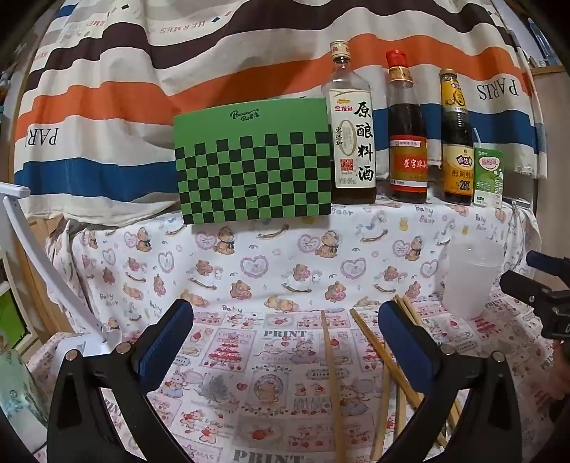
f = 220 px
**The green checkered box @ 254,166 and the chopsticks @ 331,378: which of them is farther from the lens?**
That's the green checkered box.

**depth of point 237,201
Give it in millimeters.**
The depth is 232 millimeters.

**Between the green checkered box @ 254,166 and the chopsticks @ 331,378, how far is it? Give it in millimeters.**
Straight line: 230 millimeters.

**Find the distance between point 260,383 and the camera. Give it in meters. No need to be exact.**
Its depth is about 0.18 meters.

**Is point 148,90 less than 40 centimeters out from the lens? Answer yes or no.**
Yes

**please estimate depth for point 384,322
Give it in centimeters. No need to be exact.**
About 9 centimeters.

